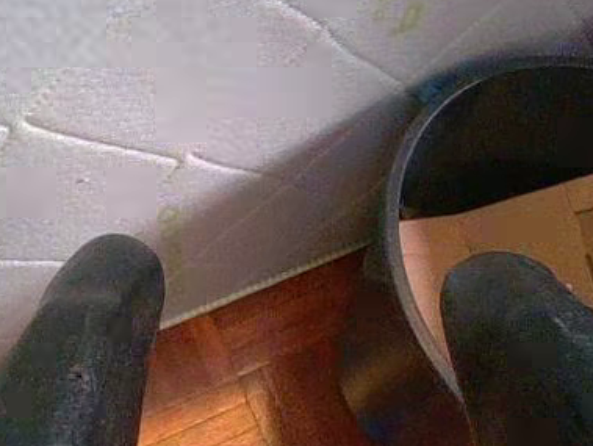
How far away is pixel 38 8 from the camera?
8.47 inches

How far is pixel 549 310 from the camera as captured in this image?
0.260 ft

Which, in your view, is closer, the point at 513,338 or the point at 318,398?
the point at 513,338

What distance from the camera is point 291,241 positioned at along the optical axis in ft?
1.866

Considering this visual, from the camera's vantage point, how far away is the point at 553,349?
0.239 feet

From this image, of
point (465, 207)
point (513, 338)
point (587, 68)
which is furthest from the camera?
point (465, 207)

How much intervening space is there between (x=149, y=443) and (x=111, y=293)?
530 mm

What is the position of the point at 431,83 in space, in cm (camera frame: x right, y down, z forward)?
(8.7, -9.0, 42.1)

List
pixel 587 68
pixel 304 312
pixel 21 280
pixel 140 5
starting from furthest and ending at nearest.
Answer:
pixel 304 312
pixel 587 68
pixel 21 280
pixel 140 5

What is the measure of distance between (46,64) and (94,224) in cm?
14.3

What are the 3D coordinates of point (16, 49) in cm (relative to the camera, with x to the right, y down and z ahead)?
(-10.1, -6.2, 22.5)

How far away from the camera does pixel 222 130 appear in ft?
1.131

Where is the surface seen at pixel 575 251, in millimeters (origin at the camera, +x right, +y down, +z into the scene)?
(213, 22, 502)

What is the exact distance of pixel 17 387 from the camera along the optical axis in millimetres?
61

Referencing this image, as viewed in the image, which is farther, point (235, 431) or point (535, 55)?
point (235, 431)

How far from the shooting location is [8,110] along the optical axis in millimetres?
250

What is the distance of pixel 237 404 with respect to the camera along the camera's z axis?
589 millimetres

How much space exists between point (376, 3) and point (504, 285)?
25.3 cm

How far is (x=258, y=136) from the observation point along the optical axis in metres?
0.372

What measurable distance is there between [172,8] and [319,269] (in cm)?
43.7

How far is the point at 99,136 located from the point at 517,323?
0.824ft

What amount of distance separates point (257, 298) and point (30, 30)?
440mm

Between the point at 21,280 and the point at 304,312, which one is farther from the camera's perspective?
the point at 304,312
